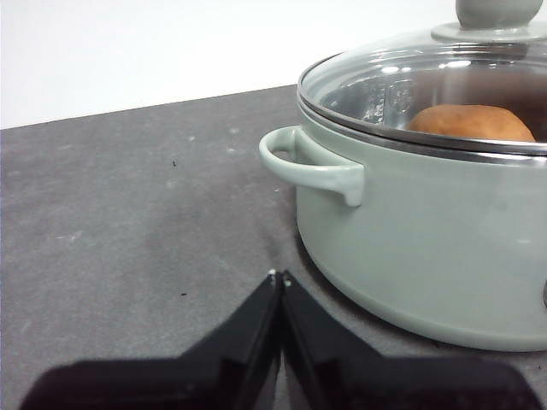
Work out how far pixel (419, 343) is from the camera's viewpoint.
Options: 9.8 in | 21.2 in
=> 9.8 in
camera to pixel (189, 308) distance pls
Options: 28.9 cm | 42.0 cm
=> 28.9 cm
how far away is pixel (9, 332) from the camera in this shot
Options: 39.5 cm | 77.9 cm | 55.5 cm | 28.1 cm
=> 28.1 cm
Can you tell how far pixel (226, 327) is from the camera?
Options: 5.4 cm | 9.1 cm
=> 9.1 cm
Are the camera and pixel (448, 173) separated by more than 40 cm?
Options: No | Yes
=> No
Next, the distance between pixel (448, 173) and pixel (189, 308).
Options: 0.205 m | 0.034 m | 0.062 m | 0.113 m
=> 0.205 m
